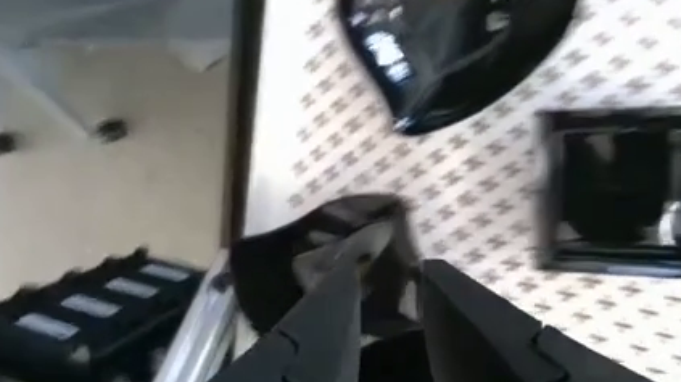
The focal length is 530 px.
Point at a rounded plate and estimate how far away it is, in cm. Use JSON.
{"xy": [459, 8], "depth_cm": 18.7}
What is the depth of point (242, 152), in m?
0.257
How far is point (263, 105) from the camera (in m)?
0.249
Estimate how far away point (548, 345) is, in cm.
7.0
